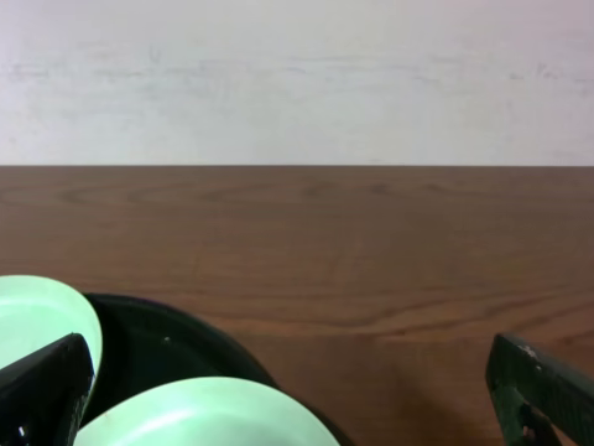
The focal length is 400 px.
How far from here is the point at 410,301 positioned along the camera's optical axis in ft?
1.172

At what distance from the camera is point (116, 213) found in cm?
48.7

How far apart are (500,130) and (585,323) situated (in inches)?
12.59

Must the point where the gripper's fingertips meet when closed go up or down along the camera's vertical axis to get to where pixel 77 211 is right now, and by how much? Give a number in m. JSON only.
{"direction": "up", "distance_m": 0.049}

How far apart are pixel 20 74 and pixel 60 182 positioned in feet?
0.518

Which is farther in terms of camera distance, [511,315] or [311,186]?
[311,186]

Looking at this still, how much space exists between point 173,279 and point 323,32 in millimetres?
356

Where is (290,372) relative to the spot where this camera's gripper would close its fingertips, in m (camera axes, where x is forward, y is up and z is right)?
(0.199, -0.075, -0.002)

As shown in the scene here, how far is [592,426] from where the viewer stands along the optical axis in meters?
0.066

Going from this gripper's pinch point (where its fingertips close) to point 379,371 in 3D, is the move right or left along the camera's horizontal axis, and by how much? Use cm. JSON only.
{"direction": "right", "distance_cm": 6.4}

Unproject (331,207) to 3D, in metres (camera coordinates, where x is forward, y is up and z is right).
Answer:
(0.496, 0.019, 0.041)

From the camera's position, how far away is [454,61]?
0.525 m

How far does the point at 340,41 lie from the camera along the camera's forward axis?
515 mm

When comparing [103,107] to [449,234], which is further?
[103,107]

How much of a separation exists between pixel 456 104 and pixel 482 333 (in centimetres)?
34.4

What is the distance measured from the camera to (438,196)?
51.9cm

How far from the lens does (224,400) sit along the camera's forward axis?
9.47 inches

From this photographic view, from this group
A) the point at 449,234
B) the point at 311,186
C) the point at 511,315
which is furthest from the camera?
the point at 311,186

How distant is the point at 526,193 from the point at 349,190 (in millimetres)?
225

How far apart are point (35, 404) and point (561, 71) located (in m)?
0.642

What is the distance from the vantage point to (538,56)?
520 mm

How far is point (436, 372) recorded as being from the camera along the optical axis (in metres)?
0.294

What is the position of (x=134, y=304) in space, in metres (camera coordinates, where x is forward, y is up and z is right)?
(0.338, -0.069, -0.139)

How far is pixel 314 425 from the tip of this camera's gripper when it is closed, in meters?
0.146

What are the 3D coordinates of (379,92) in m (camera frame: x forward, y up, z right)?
(0.546, 0.177, 0.111)

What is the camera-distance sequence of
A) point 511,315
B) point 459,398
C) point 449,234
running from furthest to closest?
1. point 449,234
2. point 511,315
3. point 459,398
